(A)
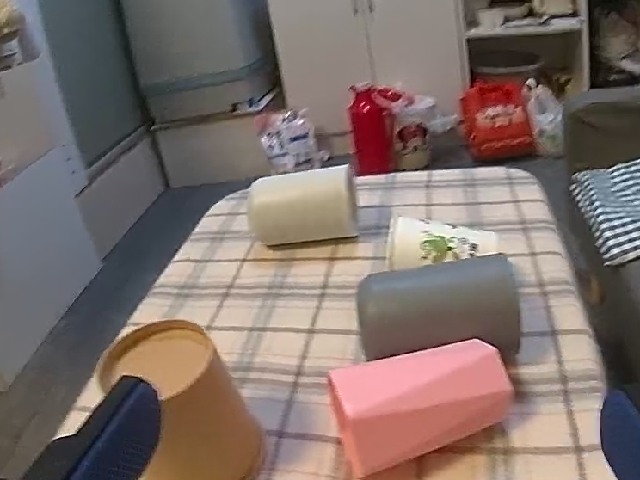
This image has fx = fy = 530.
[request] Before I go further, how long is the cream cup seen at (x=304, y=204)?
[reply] 10.9 centimeters
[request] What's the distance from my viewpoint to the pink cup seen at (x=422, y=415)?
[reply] 26.6 centimeters
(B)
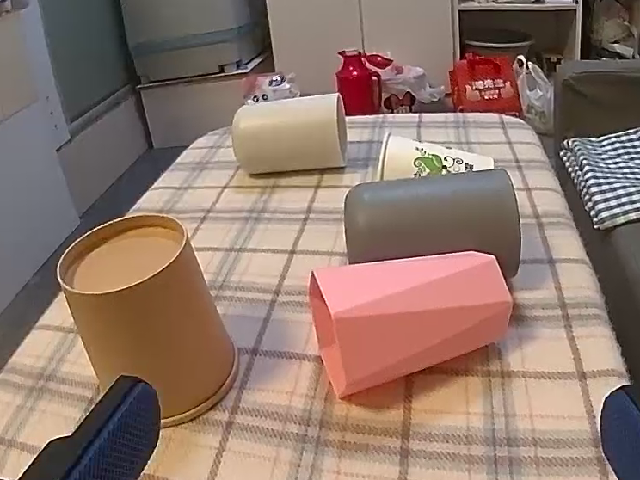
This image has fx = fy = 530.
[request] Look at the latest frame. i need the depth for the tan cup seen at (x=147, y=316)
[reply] 22.7 centimeters
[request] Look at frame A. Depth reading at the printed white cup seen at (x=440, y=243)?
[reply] 39.0 centimeters
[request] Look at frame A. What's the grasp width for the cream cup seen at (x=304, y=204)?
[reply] 6.9 centimeters
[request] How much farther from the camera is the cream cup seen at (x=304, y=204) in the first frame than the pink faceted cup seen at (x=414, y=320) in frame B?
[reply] 24.6 centimeters
